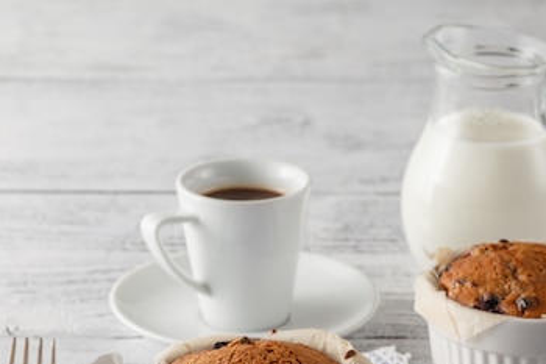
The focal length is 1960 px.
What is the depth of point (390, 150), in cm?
133.2
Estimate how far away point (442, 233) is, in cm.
106.9
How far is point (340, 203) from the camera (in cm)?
122.9
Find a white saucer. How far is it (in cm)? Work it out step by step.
Position in the image: (311, 300)
Edges: (111, 306), (376, 294)
Size in pixels = √((376 − 111)² + (306 − 294)²) = 265 px
Physical size ≈ 14.3 cm
Depth = focal length × physical size ÷ size in pixels = 1960 × 14.3 ÷ 265 = 105.8 cm
